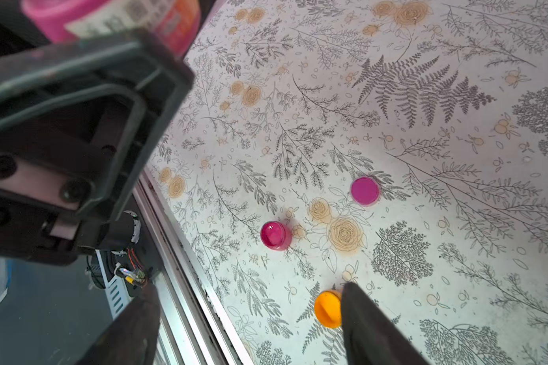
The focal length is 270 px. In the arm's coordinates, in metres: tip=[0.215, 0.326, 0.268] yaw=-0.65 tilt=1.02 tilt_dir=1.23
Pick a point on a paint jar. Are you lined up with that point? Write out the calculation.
Paint jar: at (274, 232)
Spot straight below the gripper: (350, 300)
Gap right in the picture: about -0.075 m
Gap up in the picture: about 0.070 m
Picture right, in the arm's axes = (cos(yaw), sin(yaw)) = (cos(-0.65), sin(-0.65)) = (0.796, -0.605)
Picture up, in the arm's axes = (-sin(yaw), cos(yaw)) = (0.605, 0.796)
Move = gap right * picture right + gap up * picture up = -0.075 * (0.796, -0.605) + 0.070 * (0.605, 0.796) = (-0.017, 0.101) m
Target = tip + move = (0.215, 0.326) + (-0.017, 0.101) = (0.198, 0.427) m
Length of the move = sqrt((-0.017)^2 + 0.101^2) = 0.102 m
Lined up (within 0.02 m)? 0.102 >= 0.02, so no
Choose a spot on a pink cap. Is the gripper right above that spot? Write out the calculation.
Pink cap: at (364, 190)
Spot straight below the gripper: (350, 300)
Gap right in the picture: about 0.036 m
Gap up in the picture: about 0.109 m
Picture right, in the arm's axes = (cos(yaw), sin(yaw)) = (cos(-0.65), sin(-0.65)) = (0.796, -0.605)
Picture up, in the arm's axes = (-sin(yaw), cos(yaw)) = (0.605, 0.796)
Move = gap right * picture right + gap up * picture up = 0.036 * (0.796, -0.605) + 0.109 * (0.605, 0.796) = (0.095, 0.065) m
Target = tip + move = (0.215, 0.326) + (0.095, 0.065) = (0.310, 0.391) m
Length of the move = sqrt(0.095^2 + 0.065^2) = 0.115 m
Lined up (within 0.02 m)? 0.115 >= 0.02, so no
